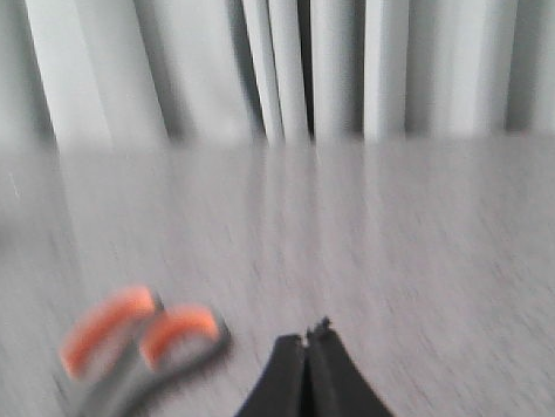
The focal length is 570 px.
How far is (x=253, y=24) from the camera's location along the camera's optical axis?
63.7cm

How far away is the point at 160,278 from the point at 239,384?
123mm

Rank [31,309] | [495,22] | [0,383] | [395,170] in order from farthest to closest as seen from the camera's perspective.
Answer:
[495,22], [395,170], [31,309], [0,383]

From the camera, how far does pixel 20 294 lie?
0.362 meters

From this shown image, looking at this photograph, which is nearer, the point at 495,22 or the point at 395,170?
the point at 395,170

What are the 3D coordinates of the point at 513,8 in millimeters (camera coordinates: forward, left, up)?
(617, -256, 216)

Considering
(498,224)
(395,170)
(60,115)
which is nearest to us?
(498,224)

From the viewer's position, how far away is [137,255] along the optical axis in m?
0.404

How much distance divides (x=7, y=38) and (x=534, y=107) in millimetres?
600

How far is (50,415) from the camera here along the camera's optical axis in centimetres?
25.9

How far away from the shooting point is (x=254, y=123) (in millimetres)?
700

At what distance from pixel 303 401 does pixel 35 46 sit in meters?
0.664

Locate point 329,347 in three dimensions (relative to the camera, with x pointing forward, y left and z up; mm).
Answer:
(104, -10, -25)

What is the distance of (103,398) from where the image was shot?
0.827ft

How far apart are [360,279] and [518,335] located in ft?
0.323

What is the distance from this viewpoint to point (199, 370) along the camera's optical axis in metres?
0.275

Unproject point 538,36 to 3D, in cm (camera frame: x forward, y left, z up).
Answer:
(62.7, -28.8, 18.9)

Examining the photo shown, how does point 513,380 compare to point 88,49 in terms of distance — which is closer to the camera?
point 513,380

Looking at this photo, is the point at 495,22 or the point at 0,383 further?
the point at 495,22

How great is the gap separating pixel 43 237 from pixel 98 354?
0.177 m

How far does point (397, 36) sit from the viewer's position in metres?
0.639

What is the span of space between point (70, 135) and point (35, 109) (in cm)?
5.3

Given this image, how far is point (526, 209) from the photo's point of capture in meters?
0.442
